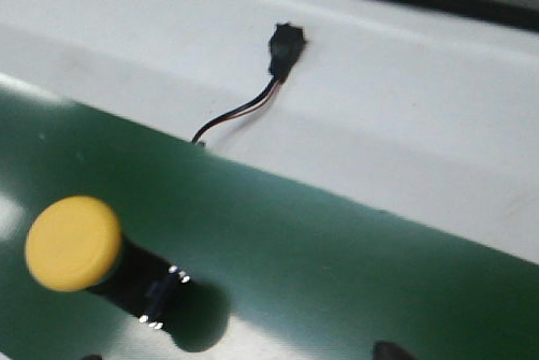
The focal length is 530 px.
<question>Planning a pinch grasp on the small black connector at pixel (287, 43): how wide is it?</question>
<answer>21mm</answer>
<question>Roughly how long would you say the small black connector at pixel (287, 43) is?</question>
<answer>I'd guess 34mm.</answer>
<question>What's the range from the camera to the small black connector at pixel (287, 43)?</question>
<answer>The camera is 360mm from the small black connector at pixel (287, 43).</answer>
